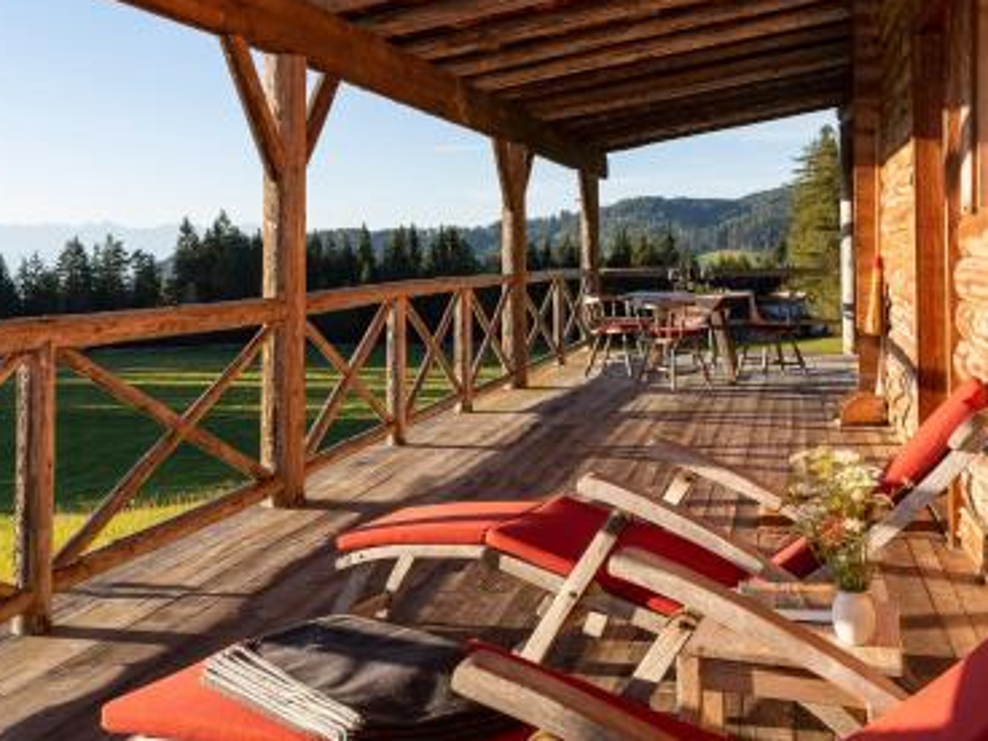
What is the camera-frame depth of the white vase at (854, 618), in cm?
230.1
